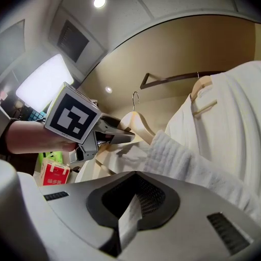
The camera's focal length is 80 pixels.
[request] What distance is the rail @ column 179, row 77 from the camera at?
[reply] Around 29.1 cm.
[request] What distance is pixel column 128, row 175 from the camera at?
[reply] Around 9.4 cm.
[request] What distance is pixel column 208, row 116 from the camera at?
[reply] Around 16.8 cm.
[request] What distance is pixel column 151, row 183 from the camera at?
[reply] Around 7.4 cm.
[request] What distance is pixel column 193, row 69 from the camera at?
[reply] Around 33.4 cm.
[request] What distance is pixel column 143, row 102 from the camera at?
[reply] Around 79.5 cm.
